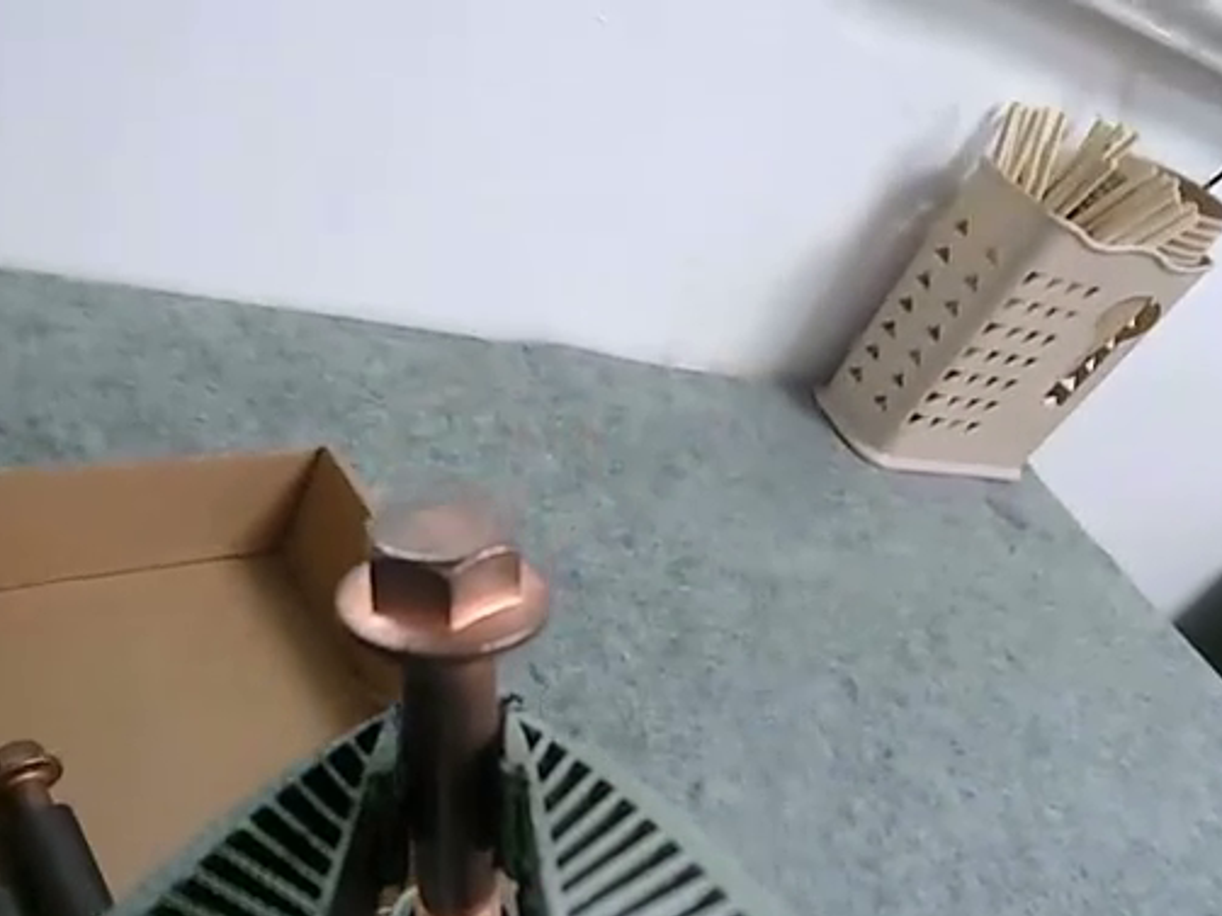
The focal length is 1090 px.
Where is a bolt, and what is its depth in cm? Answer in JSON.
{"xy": [443, 632], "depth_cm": 10.8}
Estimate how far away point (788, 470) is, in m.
0.593
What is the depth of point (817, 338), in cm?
65.0
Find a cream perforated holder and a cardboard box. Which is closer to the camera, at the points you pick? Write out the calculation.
Cream perforated holder: pixel (982, 319), depth ≈ 57.6 cm
Cardboard box: pixel (61, 521), depth ≈ 32.4 cm
Depths: 32.4 < 57.6
Closer to the camera: cardboard box
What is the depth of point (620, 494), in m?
0.509
